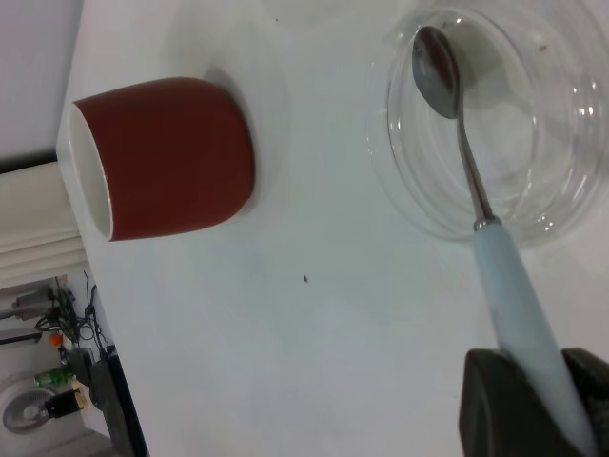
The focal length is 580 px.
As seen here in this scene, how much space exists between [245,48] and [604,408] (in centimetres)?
26.9

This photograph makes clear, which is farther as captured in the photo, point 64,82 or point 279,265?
point 64,82

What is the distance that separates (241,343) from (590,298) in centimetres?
30.2

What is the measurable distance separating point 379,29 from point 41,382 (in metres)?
2.421

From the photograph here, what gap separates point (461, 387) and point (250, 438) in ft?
0.922

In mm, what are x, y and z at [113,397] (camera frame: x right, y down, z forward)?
(-435, 384, 1366)

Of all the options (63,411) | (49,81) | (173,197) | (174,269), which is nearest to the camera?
(173,197)

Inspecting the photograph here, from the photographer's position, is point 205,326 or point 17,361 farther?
point 17,361

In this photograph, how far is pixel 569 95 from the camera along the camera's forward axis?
0.553 ft

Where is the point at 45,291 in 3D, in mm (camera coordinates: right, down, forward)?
(-933, 214, 2145)

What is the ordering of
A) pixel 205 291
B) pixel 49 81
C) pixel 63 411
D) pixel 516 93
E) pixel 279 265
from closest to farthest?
pixel 516 93, pixel 279 265, pixel 205 291, pixel 49 81, pixel 63 411

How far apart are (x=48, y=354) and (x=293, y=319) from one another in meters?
2.613

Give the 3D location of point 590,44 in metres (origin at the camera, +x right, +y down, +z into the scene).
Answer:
(0.079, -0.052, 0.159)

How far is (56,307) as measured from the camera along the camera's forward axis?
204.4 cm

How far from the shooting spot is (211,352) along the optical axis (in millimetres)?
507

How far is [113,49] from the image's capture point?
52.9 centimetres

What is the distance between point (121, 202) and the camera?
0.306 metres

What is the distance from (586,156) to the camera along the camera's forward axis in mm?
168

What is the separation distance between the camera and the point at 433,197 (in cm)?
22.5

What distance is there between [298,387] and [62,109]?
1.972ft

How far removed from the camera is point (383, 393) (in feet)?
0.955

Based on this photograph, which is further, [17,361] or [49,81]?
[17,361]

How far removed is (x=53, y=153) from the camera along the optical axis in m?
0.942
